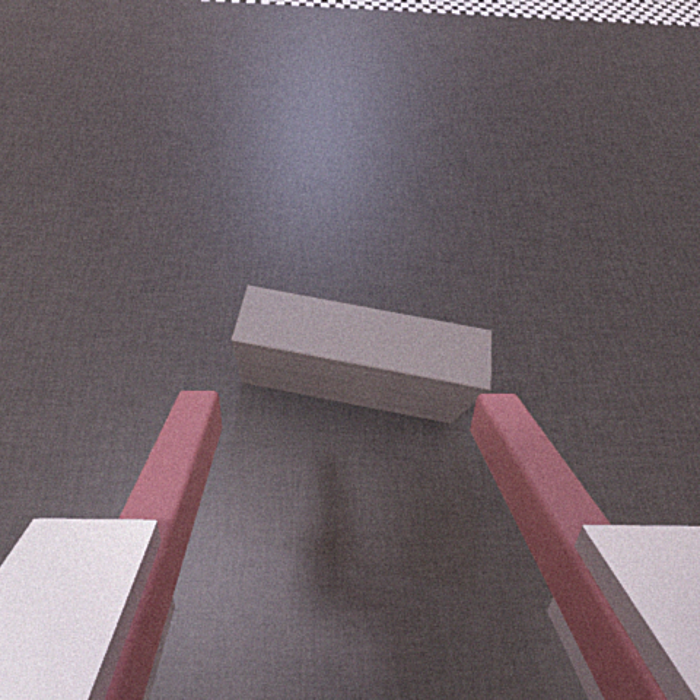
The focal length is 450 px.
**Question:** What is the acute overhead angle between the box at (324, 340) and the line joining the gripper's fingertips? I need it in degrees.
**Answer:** 10

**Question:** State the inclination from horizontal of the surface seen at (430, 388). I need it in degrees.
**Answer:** 90

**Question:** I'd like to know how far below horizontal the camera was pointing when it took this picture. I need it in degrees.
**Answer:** 64

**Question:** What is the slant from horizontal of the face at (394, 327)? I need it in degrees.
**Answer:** 0

